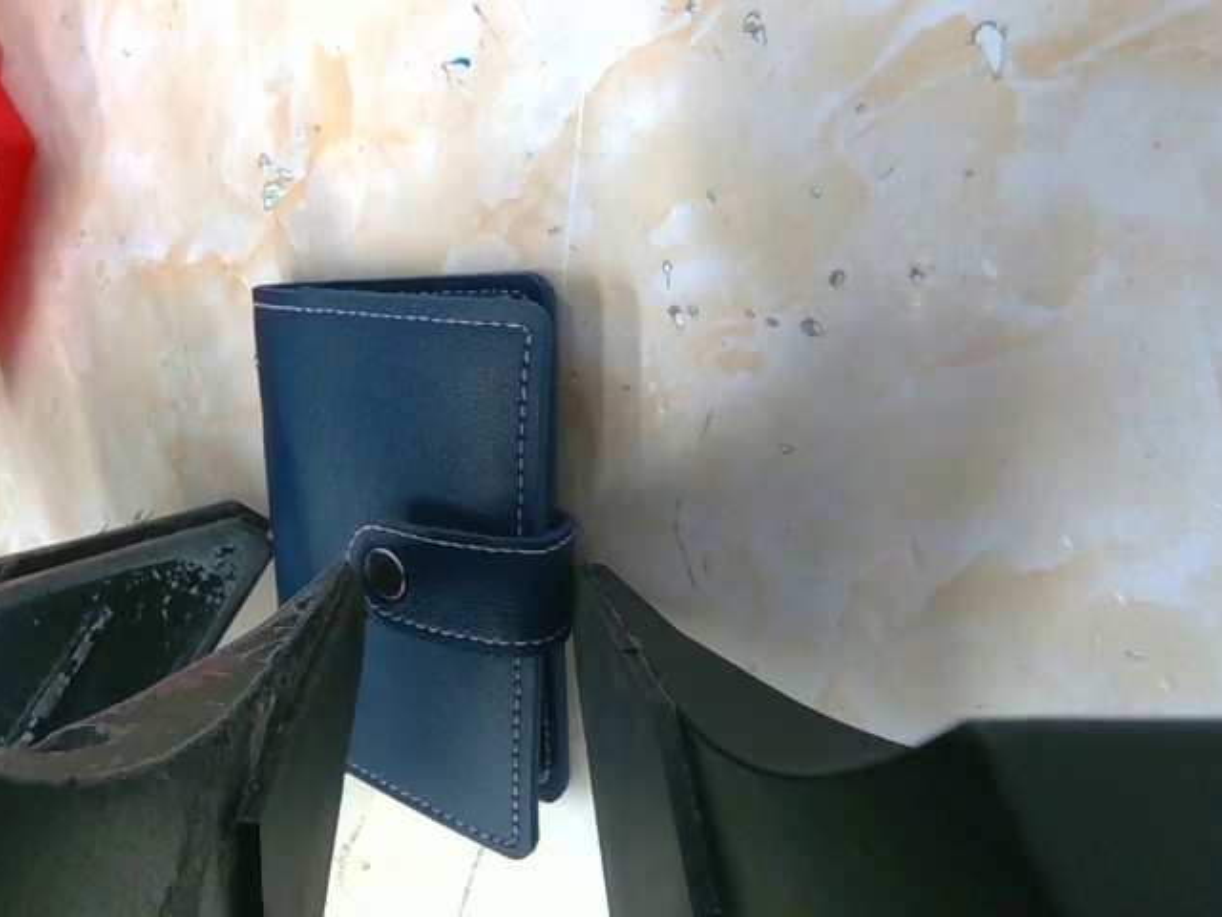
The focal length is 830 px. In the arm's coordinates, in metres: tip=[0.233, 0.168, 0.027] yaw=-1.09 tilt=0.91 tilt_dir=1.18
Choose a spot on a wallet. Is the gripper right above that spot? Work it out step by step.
Wallet: at (405, 363)
Where the gripper would land: (471, 577)
Gap right in the picture ≈ -0.013 m
Gap up in the picture ≈ 0.037 m
Picture right, in the arm's axes = (cos(yaw), sin(yaw)) = (cos(-1.09), sin(-1.09)) = (0.462, -0.887)
Picture up, in the arm's axes = (-sin(yaw), cos(yaw)) = (0.887, 0.462)
Move = gap right * picture right + gap up * picture up = -0.013 * (0.462, -0.887) + 0.037 * (0.887, 0.462) = (0.027, 0.029) m
New position = tip + move = (0.233, 0.168) + (0.027, 0.029) = (0.260, 0.197) m
Distance to move = sqrt(0.027^2 + 0.029^2) = 0.040 m
Lined up (within 0.02 m)? 0.040 >= 0.02, so no
